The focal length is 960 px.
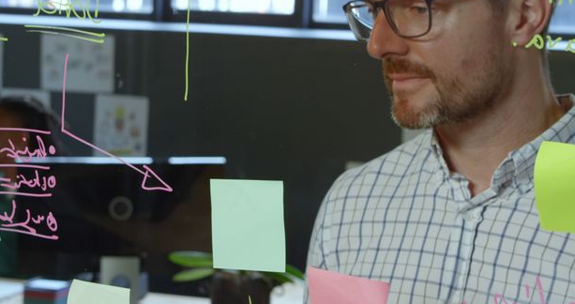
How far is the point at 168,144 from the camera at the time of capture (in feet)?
3.92

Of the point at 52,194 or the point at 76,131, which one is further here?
the point at 52,194

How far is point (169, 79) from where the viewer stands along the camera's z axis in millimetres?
1103

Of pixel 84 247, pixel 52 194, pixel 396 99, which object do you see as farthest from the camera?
pixel 84 247

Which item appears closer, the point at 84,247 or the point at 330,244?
the point at 330,244

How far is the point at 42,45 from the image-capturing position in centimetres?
113

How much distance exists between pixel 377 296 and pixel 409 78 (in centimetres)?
19

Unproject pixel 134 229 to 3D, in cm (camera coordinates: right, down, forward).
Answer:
(-29, 15, 185)

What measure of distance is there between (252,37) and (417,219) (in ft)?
1.02

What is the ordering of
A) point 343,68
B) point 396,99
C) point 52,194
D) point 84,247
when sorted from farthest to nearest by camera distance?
point 84,247, point 52,194, point 343,68, point 396,99

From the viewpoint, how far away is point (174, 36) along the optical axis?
1.06 m

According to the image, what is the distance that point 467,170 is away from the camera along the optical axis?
0.95 metres

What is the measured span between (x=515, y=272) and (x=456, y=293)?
0.07 metres

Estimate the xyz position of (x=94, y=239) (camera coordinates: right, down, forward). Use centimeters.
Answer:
(-35, 16, 175)

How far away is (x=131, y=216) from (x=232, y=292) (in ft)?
2.50

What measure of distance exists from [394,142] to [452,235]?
220 mm

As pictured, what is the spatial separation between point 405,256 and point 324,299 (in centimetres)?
11

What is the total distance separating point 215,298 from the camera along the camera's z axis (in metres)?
1.21

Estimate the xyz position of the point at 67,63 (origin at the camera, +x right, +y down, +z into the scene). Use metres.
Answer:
(-0.24, -0.10, 1.07)

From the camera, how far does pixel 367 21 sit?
0.90 metres

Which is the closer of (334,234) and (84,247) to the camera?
(334,234)

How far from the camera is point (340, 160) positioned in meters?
1.13

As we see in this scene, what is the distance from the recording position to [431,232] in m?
0.95
